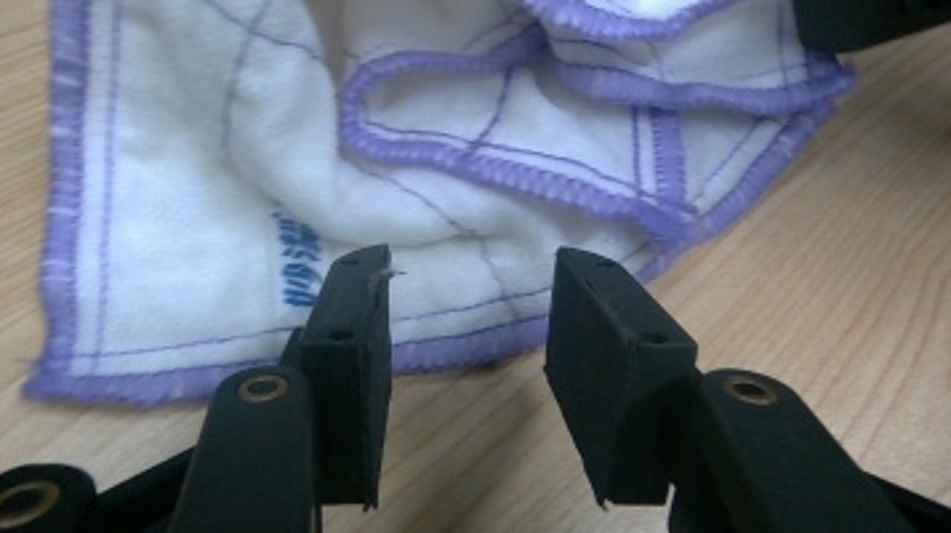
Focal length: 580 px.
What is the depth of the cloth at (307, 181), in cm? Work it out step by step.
True span ≈ 16.0 cm
Edges: (54, 181), (768, 181)
Apparent span = 768 - 54 = 714 px
Distance = focal length · true span / apparent span = 580 · 16.0 / 714 = 13.0 cm
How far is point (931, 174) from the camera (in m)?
0.15
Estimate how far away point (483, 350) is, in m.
0.12
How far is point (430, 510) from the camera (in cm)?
10.3
